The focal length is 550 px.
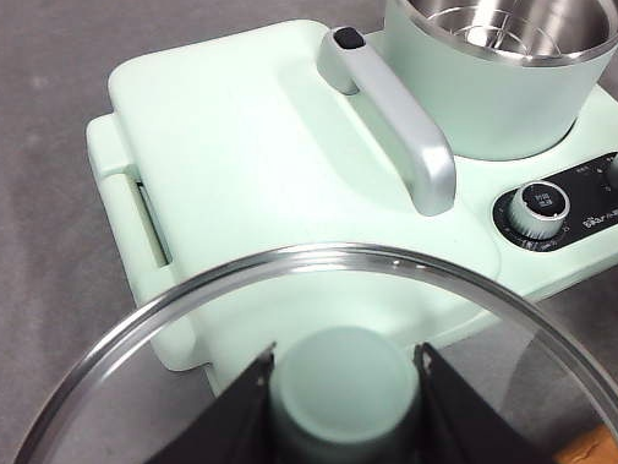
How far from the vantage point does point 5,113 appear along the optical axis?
1.590 ft

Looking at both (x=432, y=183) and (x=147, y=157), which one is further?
(x=147, y=157)

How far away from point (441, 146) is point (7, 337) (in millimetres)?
292

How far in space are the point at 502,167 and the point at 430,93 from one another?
7.4cm

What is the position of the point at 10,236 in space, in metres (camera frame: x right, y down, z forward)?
(-0.211, 0.003, 0.410)

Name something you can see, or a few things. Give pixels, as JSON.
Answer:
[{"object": "small steamer", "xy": [507, 42]}]

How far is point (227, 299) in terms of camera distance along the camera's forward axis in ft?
0.921

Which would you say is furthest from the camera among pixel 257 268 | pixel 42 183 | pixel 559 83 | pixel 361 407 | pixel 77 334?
pixel 42 183

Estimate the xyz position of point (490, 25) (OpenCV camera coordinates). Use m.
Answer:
(0.141, -0.162, 0.427)

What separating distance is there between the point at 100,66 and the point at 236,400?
494mm

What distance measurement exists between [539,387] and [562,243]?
0.090 m

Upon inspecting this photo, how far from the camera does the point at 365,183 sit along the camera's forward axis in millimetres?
325

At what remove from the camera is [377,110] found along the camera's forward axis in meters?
0.318

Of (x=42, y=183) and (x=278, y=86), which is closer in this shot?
(x=278, y=86)

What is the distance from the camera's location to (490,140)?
36.4 cm

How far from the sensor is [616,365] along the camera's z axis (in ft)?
1.156

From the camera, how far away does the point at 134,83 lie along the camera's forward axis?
0.377m

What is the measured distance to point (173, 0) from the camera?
584 mm
